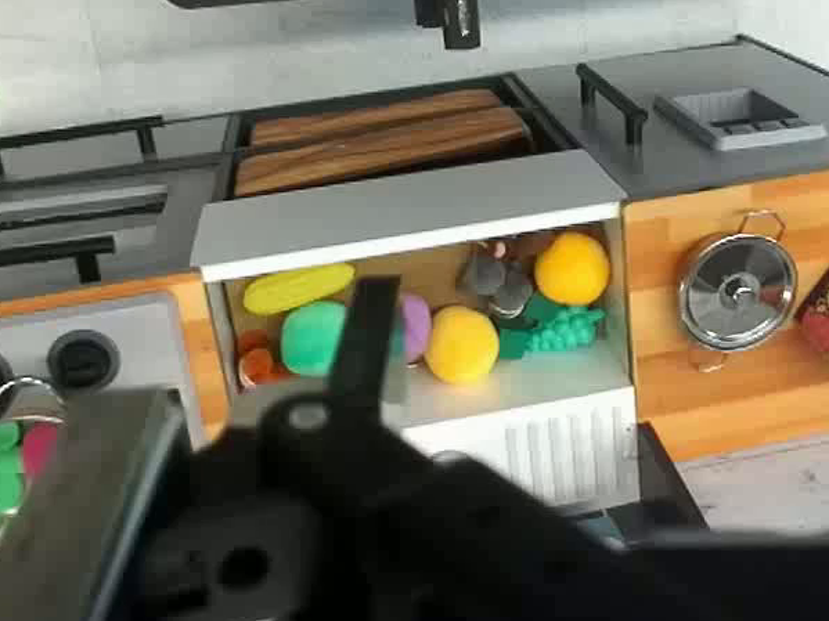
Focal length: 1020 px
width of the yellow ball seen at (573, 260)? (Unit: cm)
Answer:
5.8
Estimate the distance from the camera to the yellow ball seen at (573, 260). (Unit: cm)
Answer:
84.4
